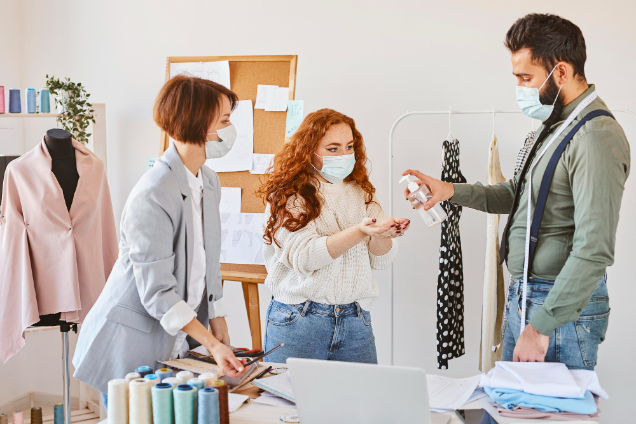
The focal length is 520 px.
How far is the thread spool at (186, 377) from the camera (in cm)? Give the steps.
Opposite edges: (181, 383), (193, 373)
Actual span ≈ 3.7 cm
Apparent span = sqrt((193 - 181)^2 + (383 - 373)^2) = 16 px
Distance = focal length * actual span / apparent span = 520 * 3.7 / 16 = 120.2 cm
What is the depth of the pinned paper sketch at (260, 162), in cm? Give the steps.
Opposite edges: (252, 156), (274, 156)
Actual span ≈ 11.5 cm
Apparent span = 274 - 252 = 22 px
Distance = focal length * actual span / apparent span = 520 * 11.5 / 22 = 271.8 cm
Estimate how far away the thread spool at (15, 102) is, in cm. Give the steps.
Opposite edges: (14, 88), (15, 113)
Actual span ≈ 13.8 cm
Apparent span = sqrt((15 - 14)^2 + (113 - 88)^2) = 25 px
Distance = focal length * actual span / apparent span = 520 * 13.8 / 25 = 287.0 cm
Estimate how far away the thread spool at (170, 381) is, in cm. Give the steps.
Opposite edges: (161, 381), (182, 382)
Actual span ≈ 5.1 cm
Apparent span = sqrt((182 - 161)^2 + (382 - 381)^2) = 21 px
Distance = focal length * actual span / apparent span = 520 * 5.1 / 21 = 126.3 cm
